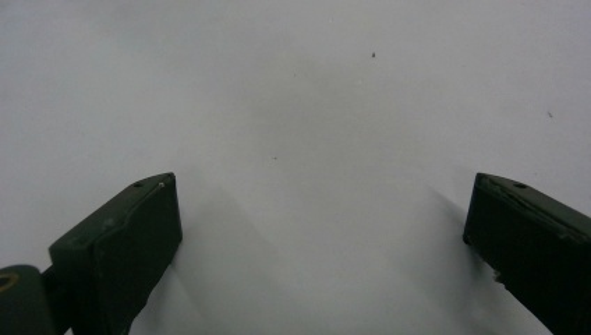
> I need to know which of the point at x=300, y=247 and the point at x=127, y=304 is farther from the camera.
the point at x=300, y=247
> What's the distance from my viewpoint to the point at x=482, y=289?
about 9.0 centimetres
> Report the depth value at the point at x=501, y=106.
about 11.9 centimetres
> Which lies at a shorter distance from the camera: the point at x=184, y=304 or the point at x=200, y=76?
the point at x=184, y=304
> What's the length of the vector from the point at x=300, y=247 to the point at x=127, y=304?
about 4.9 centimetres
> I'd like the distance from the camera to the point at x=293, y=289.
about 9.0 centimetres
